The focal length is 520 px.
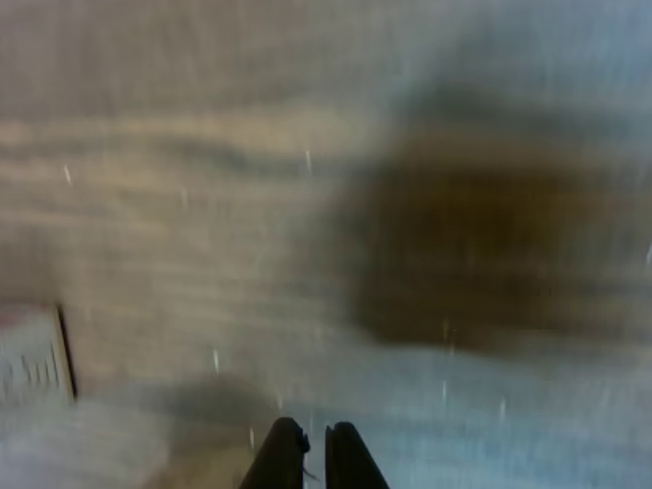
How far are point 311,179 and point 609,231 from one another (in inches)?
2.47

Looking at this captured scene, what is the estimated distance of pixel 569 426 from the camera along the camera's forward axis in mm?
108

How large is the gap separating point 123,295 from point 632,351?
0.406 feet

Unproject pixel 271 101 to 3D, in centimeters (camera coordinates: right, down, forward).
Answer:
(-1.2, -3.3, 11.9)

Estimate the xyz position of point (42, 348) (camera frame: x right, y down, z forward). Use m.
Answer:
(-0.079, 0.029, 0.143)

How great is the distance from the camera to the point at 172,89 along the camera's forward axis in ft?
0.42

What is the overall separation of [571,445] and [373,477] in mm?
61

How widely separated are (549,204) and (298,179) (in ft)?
0.18

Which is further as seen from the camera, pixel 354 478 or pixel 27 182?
pixel 27 182

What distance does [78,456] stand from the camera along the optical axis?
15.8 cm

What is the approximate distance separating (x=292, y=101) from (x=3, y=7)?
8.8cm

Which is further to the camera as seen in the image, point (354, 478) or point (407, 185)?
point (407, 185)

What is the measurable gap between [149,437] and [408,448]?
7.6 cm

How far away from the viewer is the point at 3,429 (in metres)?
0.13

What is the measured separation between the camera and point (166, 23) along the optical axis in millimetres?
125

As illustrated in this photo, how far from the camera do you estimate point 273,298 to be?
127 mm

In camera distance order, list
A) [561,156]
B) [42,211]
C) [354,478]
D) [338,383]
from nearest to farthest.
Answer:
1. [354,478]
2. [561,156]
3. [338,383]
4. [42,211]

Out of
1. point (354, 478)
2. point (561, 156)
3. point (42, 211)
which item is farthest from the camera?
point (42, 211)

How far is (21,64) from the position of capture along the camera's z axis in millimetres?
141

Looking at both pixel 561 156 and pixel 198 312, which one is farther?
pixel 198 312

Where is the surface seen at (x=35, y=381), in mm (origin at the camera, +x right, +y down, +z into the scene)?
(-79, 37, 140)

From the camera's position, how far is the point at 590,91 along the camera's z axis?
0.10 m

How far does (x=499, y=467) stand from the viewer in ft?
0.38
